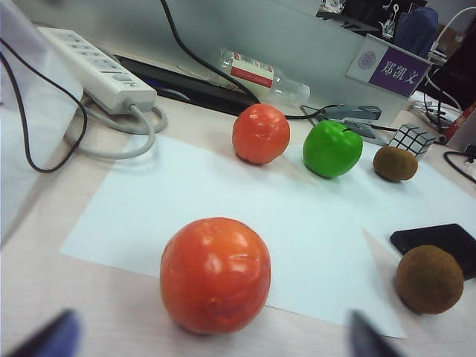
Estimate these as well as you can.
Along the line the hand is pointing, how far ahead of the fingertips does the power strip at (97, 68) lie in cm? Close to 35.2 cm.
How far must the arm move sideways so the gripper is aligned with the power strip at (97, 68) in cm? Roughly 17.0 cm left for the power strip at (97, 68).
